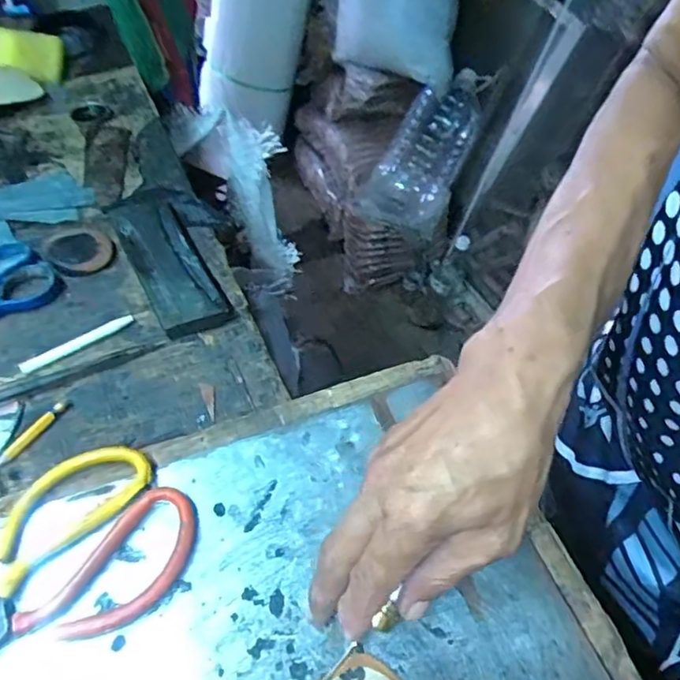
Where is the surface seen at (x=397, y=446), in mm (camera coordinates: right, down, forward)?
(27, 51, 285)

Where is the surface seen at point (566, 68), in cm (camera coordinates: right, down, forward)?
(55.5, -66.5, 145.1)

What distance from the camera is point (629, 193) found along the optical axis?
0.309 metres

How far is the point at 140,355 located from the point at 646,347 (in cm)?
33.7

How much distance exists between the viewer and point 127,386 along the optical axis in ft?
1.402

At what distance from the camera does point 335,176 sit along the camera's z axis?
1.818m

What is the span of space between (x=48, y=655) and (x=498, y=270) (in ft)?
4.996

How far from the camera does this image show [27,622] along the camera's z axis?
30.6 centimetres

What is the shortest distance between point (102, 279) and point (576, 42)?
4.391 ft

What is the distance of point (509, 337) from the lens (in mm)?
286

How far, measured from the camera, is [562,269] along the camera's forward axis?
0.968 feet

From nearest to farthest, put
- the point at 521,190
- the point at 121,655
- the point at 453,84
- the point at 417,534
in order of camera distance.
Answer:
1. the point at 417,534
2. the point at 121,655
3. the point at 453,84
4. the point at 521,190

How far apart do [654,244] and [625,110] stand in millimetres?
103

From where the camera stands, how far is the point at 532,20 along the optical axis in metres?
1.552

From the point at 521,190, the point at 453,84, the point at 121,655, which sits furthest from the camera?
the point at 521,190

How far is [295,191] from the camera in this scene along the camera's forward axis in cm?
186.9

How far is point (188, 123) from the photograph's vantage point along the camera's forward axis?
87.2 centimetres

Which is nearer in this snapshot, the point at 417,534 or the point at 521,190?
the point at 417,534

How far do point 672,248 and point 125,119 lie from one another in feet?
1.932

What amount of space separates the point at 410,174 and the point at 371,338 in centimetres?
44.2

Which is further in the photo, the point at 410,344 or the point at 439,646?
the point at 410,344

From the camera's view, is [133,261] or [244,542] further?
[133,261]

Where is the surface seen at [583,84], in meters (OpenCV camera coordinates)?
(0.699, -0.735, 1.705)
